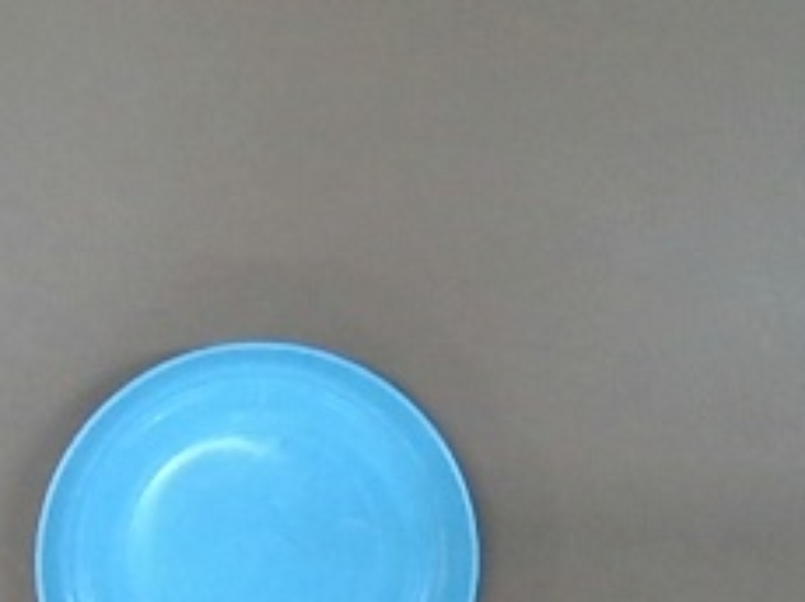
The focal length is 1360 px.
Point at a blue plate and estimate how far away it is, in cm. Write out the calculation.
Position in the image: (257, 547)
Edges: (36, 561), (477, 561)
Apparent size = 477 - 36 = 441 px
True size ~ 20.0 cm
Distance = focal length * true size / apparent size = 1360 * 20.0 / 441 = 61.7 cm
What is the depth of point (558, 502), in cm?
64.2
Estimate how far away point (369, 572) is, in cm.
63.6
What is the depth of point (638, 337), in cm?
63.6
